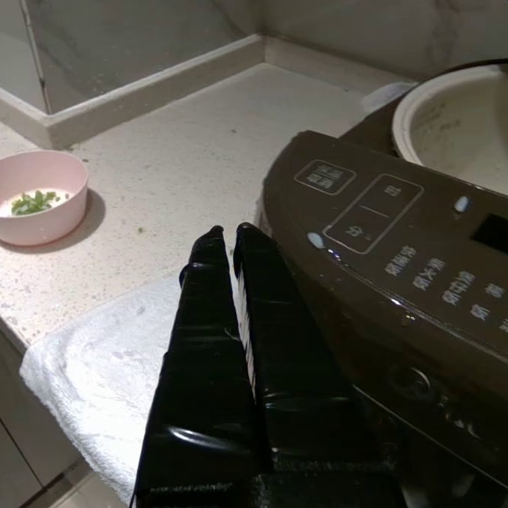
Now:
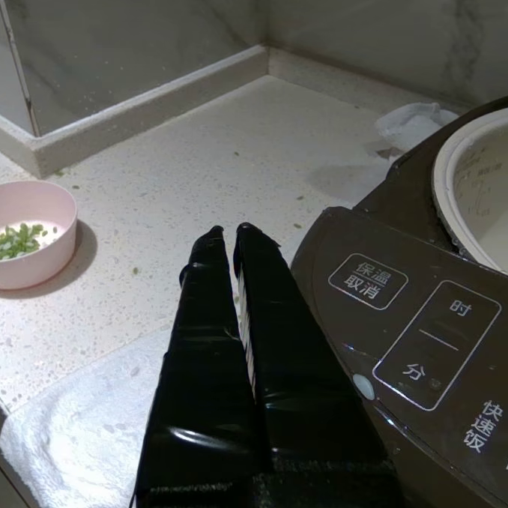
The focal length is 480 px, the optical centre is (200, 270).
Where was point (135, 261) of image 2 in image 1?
[140, 222]
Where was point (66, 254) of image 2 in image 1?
[77, 216]
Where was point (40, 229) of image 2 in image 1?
[54, 195]
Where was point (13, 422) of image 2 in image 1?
[33, 352]
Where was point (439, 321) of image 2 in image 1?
[376, 199]
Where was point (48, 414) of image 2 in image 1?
[64, 344]
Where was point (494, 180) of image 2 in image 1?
[455, 135]
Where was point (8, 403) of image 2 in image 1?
[28, 337]
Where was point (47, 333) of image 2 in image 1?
[62, 281]
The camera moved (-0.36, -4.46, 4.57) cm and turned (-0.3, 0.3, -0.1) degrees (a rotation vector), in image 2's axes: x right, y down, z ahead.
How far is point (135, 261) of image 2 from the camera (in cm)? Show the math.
In image 1: (140, 222)
Lens distortion: small
With the camera's turn undone = (140, 222) rotated by (0.3, -0.3, 0.1) degrees = (137, 219)
Parallax in y = 219 - 261 = -42 px
Pixels from centre = 219 - 270 = -51 px
Depth = (focal length * move down - pixels from centre * move ahead) / parallax = (480 * (-4.46) - (-51) * 4.57) / (-42) = (-2140.8 - (-233.07)) / (-42) = -1907.73 / (-42) = 45.4 cm
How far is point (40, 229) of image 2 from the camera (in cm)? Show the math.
In image 1: (54, 195)
Lens distortion: small
With the camera's turn undone = (54, 195) rotated by (0.3, -0.3, 0.1) degrees = (51, 192)
Parallax in y = 192 - 229 = -37 px
Pixels from centre = 192 - 270 = -78 px
Depth = (focal length * move down - pixels from centre * move ahead) / parallax = (480 * (-4.46) - (-78) * 4.57) / (-37) = (-2140.8 - (-356.46)) / (-37) = -1784.34 / (-37) = 48.2 cm
